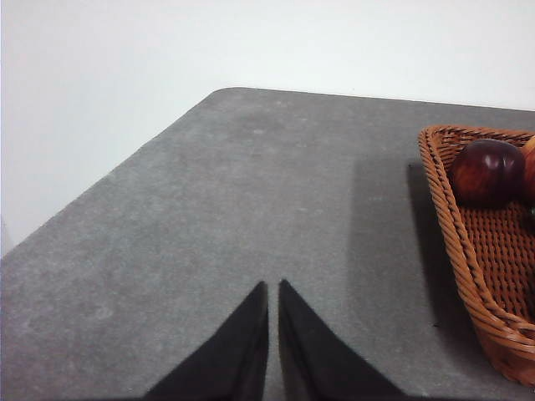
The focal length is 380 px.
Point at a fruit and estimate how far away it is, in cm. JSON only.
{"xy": [487, 169], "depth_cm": 33.5}
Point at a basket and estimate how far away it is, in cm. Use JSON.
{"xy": [489, 242], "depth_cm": 32.2}
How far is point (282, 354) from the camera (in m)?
0.110
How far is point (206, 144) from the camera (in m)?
0.512
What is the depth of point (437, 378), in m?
0.225
